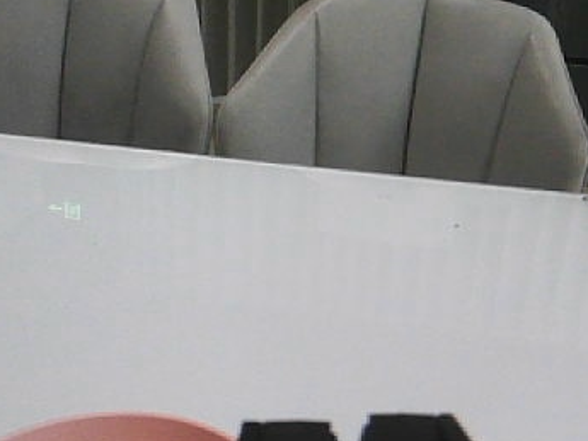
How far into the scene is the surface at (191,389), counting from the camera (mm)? 486 mm.
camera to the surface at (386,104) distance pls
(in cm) 116.9 cm.
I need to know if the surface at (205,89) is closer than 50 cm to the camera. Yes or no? No.
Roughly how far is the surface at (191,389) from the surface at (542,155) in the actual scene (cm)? 68.8 cm.
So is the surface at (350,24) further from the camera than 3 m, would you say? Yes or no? No.
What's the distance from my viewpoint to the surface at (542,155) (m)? 1.038 m.
